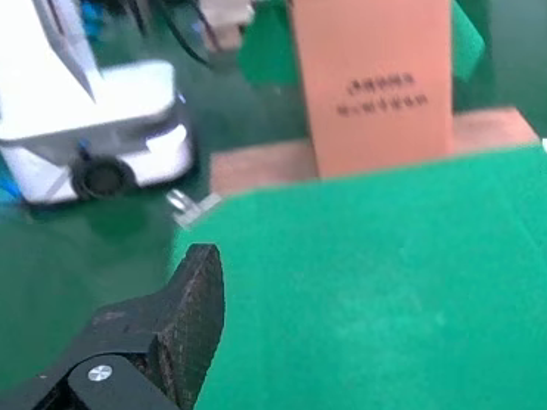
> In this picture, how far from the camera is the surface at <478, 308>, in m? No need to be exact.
0.67 metres
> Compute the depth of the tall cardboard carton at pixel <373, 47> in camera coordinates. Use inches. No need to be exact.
63 inches
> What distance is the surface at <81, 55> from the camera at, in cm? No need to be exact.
208 centimetres
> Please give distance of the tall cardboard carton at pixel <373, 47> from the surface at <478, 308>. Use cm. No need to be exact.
105 centimetres
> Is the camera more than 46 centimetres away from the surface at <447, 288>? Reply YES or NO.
YES
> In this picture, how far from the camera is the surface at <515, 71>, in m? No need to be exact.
2.44 metres
